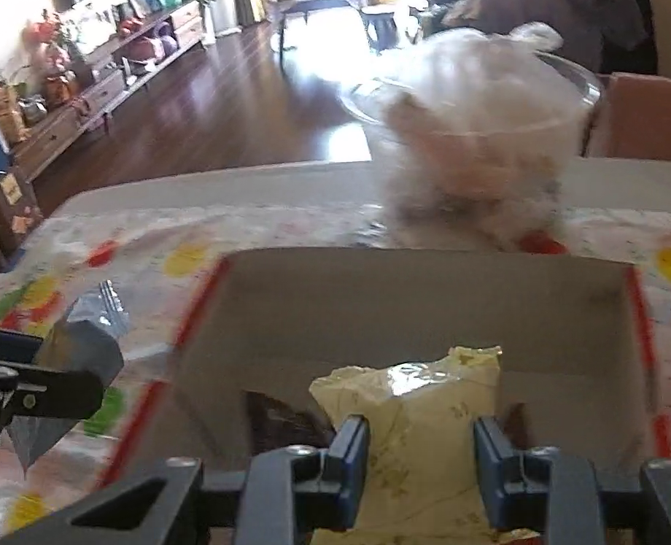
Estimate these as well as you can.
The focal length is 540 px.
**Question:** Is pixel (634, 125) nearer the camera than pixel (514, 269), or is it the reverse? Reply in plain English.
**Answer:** It's pixel (514, 269).

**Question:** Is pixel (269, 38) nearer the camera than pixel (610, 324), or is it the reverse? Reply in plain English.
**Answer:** It's pixel (610, 324).

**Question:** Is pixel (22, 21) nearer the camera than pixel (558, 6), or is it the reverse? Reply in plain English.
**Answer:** It's pixel (558, 6).

